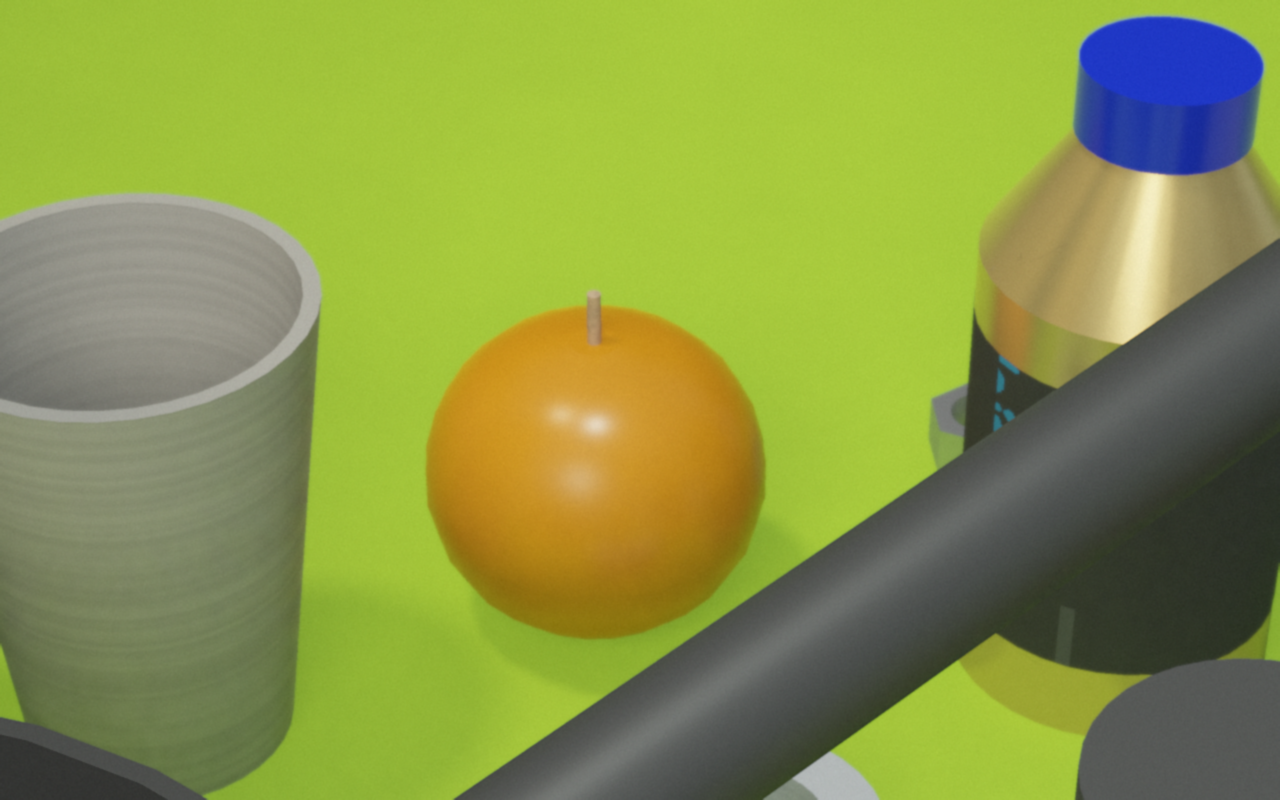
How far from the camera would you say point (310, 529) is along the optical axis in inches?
23.93

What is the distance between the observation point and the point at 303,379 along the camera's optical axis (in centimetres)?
50.9

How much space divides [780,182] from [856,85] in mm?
49

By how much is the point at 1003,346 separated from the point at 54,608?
16.4cm

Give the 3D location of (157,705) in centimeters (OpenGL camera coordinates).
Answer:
(-8.1, -5.2, -52.8)

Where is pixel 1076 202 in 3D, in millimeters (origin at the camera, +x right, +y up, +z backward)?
(72, 32, -515)

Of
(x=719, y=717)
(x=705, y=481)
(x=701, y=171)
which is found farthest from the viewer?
(x=701, y=171)

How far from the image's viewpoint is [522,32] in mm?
771

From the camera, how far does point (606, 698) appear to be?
0.383m

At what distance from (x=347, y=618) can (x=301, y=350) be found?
95mm

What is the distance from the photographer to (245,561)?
0.517 m

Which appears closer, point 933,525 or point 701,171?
point 933,525

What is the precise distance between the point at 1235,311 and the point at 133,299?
0.696 ft

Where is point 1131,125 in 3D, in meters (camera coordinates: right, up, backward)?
(0.079, 0.044, -0.504)

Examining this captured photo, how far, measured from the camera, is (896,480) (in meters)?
0.621

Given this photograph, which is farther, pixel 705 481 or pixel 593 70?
pixel 593 70

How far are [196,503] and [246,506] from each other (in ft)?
0.035

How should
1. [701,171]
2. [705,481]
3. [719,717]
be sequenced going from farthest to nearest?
[701,171] > [705,481] > [719,717]

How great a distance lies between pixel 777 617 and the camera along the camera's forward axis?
0.387 meters

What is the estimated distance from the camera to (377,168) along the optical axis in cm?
71.8

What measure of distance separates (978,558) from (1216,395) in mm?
42

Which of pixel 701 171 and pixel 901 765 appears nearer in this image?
pixel 901 765

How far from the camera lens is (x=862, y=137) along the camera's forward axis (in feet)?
2.393
